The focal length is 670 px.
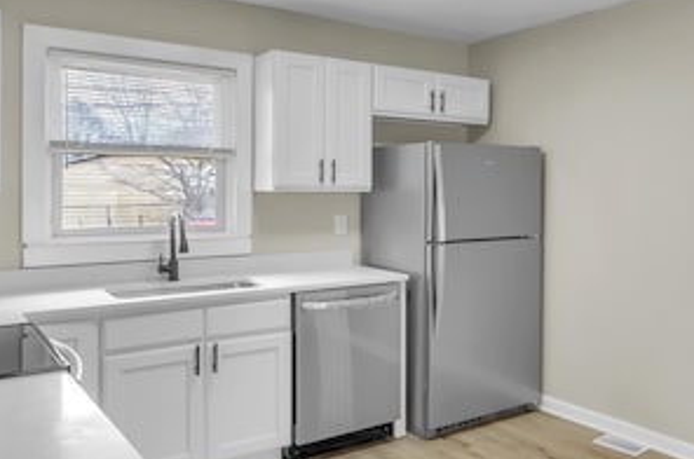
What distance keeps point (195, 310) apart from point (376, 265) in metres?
1.29

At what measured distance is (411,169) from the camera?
149 inches

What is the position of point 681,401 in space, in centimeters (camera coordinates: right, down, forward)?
(172, 89, 323)

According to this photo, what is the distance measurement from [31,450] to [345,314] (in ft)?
7.18

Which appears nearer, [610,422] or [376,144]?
[610,422]

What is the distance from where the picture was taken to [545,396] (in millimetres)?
4075

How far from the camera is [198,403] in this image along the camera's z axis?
323 cm

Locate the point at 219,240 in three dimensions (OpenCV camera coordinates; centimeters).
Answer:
(-66, 5, 380)

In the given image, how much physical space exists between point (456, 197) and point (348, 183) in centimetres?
64

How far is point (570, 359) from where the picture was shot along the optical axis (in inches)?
153

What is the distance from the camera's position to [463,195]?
3.71m

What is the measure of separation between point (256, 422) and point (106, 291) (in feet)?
3.05

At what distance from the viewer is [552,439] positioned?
11.8ft

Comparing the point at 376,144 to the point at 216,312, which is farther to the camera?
the point at 376,144

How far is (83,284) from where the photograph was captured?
3.50 meters

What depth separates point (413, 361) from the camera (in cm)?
378

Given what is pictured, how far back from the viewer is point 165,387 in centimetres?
315

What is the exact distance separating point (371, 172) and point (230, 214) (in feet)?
2.76

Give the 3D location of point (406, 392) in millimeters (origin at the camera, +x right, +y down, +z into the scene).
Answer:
(359, 905, 3795)

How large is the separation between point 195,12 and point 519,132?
2.05 metres
